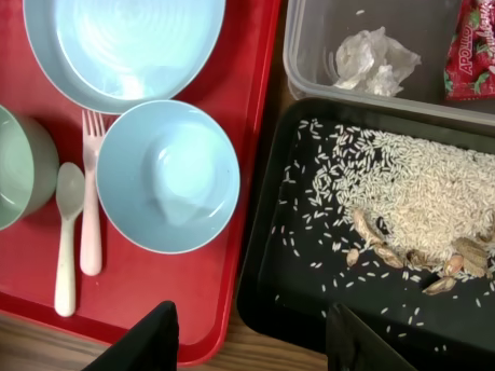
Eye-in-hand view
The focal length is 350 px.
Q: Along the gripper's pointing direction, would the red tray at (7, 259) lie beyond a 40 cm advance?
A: No.
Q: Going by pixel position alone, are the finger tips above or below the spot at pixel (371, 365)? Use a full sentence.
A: The finger tips appear above the spot at pixel (371, 365) in the picture.
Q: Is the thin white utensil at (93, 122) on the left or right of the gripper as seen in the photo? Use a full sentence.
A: Aligning the TCP with the thin white utensil at (93, 122) requires a shift to the left.
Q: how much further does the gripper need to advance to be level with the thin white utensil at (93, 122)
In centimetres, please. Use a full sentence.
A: For the fingertips to be even with the thin white utensil at (93, 122), the arm must advance 24.4 cm.
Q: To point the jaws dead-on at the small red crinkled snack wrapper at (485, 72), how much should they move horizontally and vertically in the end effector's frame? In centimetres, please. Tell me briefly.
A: Move the gripper 16.5 cm right and 4.5 cm up.
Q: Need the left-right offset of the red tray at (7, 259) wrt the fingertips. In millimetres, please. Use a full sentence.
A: In the left-right direction, the red tray at (7, 259) is displaced from the claw by 261 mm left.
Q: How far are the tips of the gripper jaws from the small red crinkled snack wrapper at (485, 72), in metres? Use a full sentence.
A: The gap between the jaw tips and the small red crinkled snack wrapper at (485, 72) is about 0.253 m.
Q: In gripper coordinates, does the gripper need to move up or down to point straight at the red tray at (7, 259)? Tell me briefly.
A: It's down.
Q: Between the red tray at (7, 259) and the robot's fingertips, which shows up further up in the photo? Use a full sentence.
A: The red tray at (7, 259) is further up in the photo.
